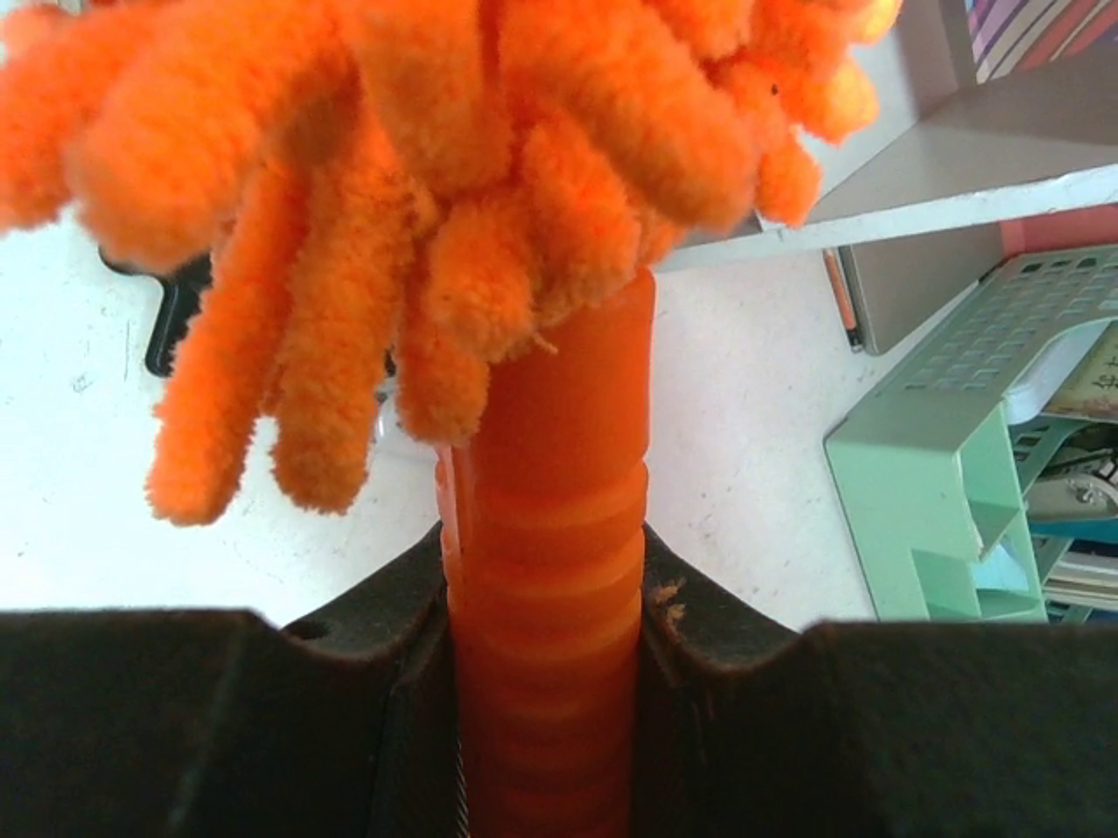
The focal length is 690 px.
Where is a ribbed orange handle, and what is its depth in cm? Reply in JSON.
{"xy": [542, 498], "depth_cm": 7.4}
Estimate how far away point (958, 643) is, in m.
0.033
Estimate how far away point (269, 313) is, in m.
0.062
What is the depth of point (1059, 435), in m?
0.473
